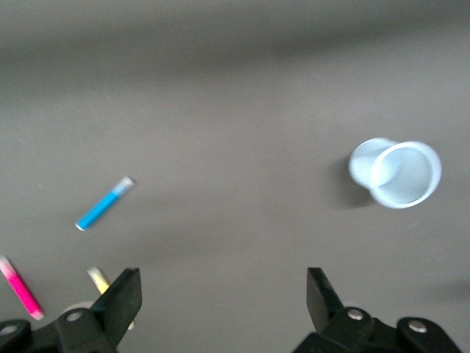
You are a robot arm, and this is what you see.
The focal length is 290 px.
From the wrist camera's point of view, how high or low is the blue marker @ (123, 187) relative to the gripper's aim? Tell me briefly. 0.4 centimeters up in the wrist view.
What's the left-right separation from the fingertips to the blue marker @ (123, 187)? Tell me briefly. Estimate: 18.6 centimeters left.
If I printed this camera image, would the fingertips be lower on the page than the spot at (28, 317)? No.
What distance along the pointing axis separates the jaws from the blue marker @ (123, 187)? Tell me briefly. Roughly 33.8 centimeters.
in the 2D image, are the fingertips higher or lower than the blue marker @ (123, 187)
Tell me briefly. In the 2D image, the fingertips appear lower than the blue marker @ (123, 187).
